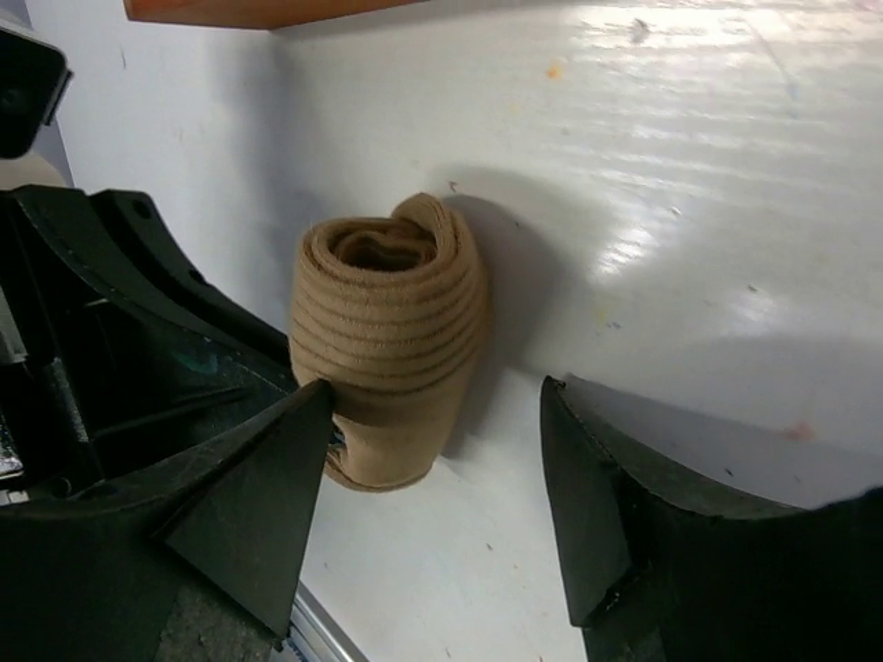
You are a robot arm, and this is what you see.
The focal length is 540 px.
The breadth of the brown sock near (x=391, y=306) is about 57 millimeters.
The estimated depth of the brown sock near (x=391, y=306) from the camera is 134 millimeters.
